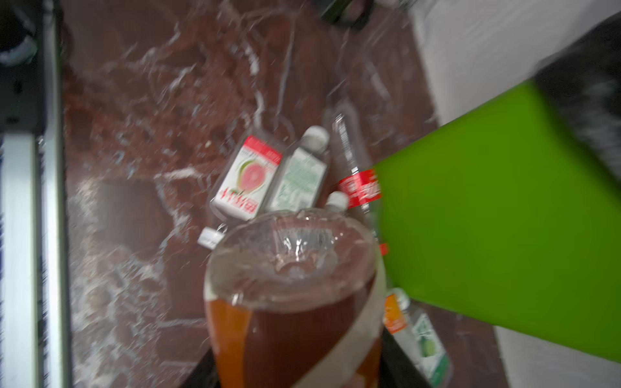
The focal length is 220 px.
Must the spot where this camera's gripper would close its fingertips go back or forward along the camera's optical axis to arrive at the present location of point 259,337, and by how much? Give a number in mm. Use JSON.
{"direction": "back", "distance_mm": 35}

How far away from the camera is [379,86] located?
19.19 inches

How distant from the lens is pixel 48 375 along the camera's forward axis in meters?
0.207

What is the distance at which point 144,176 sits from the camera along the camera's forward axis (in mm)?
269

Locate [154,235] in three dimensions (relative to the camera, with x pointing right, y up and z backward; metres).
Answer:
(-0.178, -0.045, -0.262)

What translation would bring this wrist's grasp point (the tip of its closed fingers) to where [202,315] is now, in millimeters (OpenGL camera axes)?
(-121, -87, -174)

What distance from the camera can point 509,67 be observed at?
1.516 feet

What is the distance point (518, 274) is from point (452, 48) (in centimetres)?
55.5

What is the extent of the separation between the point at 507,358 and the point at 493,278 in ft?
1.471

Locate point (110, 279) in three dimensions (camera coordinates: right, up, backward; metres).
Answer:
(-0.210, -0.085, -0.238)

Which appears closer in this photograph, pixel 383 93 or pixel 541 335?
pixel 541 335

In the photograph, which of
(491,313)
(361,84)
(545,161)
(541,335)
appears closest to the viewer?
(545,161)

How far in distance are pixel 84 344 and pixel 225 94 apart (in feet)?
1.063

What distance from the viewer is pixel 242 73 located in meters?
0.352

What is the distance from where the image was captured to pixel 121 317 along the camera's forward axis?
236mm

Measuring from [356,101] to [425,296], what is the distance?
358mm

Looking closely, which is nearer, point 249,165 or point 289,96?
point 249,165

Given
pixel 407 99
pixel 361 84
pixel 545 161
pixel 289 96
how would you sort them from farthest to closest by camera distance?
pixel 407 99 > pixel 361 84 > pixel 289 96 > pixel 545 161

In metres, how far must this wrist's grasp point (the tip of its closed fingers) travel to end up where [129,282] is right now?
0.248

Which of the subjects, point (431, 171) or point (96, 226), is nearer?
point (96, 226)

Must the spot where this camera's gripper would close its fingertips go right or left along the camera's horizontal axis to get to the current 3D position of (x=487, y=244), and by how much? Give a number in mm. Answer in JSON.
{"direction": "right", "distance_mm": 214}

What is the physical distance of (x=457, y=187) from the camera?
27.0cm

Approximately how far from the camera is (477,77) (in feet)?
1.685

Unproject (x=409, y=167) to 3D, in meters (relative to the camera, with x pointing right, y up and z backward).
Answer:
(0.161, 0.039, -0.326)

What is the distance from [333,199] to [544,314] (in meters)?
0.250

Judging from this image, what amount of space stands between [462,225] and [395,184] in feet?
0.359

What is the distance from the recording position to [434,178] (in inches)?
11.58
